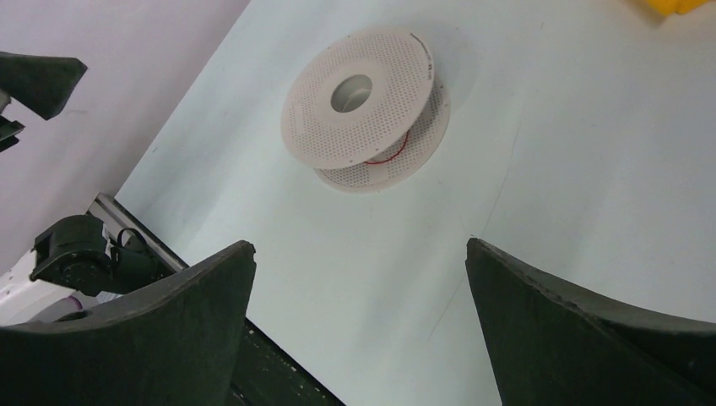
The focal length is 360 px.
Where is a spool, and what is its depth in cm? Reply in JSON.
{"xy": [366, 107], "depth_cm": 39.4}
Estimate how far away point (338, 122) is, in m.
0.404
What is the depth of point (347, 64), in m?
0.437
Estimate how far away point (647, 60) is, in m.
0.338
